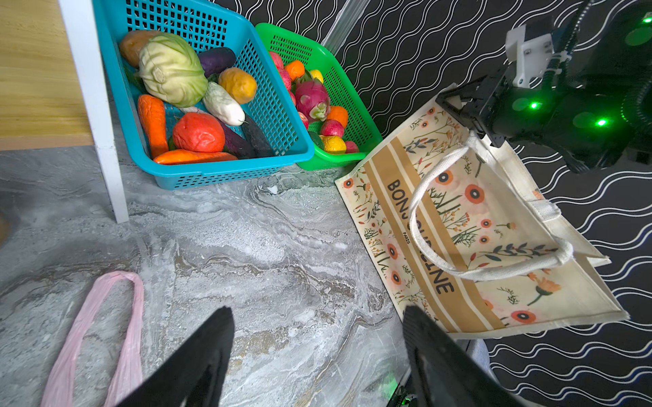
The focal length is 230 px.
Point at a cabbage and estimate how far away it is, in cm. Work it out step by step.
Location: (170, 72)
Opposite edges: (145, 86), (198, 58)
Size in the image = sqrt((198 - 145)^2 + (86 - 58)^2) = 60 px
True size ≈ 8.6 cm
Distance from the camera = focal length * true size / size in the image = 230 * 8.6 / 60 = 33.0 cm
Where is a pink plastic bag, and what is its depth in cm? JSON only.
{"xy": [127, 378], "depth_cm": 22.0}
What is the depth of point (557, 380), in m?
0.470
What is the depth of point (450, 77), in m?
0.502
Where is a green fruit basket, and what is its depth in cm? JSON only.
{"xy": [282, 41], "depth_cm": 58.4}
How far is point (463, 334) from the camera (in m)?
0.387
